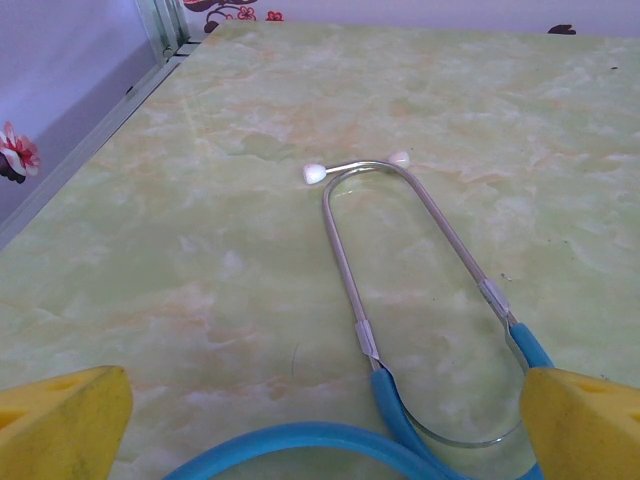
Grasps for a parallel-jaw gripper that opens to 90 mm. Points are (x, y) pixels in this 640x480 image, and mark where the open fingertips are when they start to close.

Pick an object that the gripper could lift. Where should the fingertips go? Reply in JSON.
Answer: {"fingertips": [[484, 350], [550, 338]]}

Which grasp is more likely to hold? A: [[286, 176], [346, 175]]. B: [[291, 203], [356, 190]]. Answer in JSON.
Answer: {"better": "A", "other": "misses"}

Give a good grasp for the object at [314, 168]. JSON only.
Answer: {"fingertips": [[282, 162], [351, 192]]}

